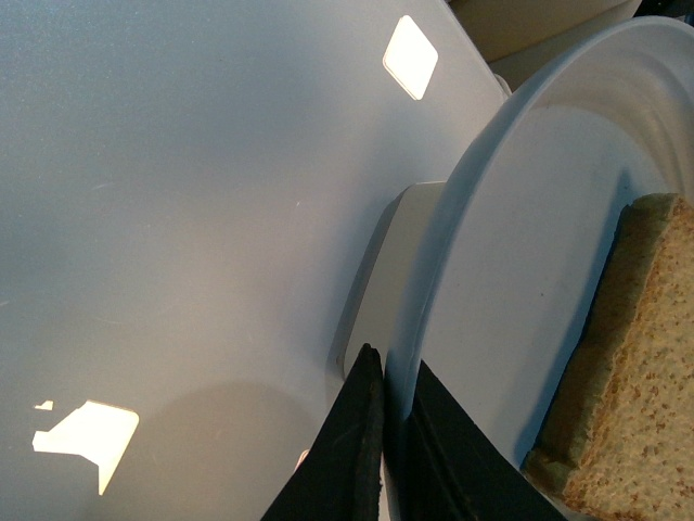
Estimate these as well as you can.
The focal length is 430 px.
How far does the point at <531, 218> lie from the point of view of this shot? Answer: 0.133 metres
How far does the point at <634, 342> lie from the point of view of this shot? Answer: 0.141 metres
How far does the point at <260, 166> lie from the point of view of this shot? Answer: 0.390 metres
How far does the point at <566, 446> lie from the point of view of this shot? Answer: 0.138 metres
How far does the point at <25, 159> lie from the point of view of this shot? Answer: 0.280 metres
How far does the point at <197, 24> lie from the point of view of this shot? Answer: 0.351 metres
